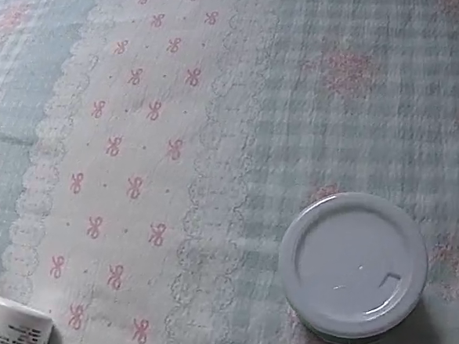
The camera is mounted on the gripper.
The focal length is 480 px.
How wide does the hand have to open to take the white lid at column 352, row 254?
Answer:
About 6.7 cm.
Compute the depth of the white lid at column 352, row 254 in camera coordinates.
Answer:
About 22.0 cm.
